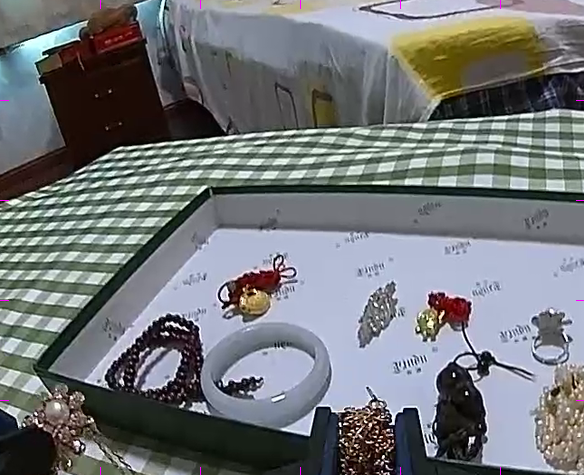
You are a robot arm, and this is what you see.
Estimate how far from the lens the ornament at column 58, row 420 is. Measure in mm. 181mm
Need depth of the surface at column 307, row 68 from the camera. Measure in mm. 884mm
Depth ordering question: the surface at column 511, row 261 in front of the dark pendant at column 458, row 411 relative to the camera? No
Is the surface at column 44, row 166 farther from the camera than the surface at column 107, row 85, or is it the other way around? The surface at column 44, row 166
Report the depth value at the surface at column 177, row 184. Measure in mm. 570mm
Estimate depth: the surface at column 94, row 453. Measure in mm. 277mm
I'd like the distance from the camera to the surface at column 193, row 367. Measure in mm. 311mm
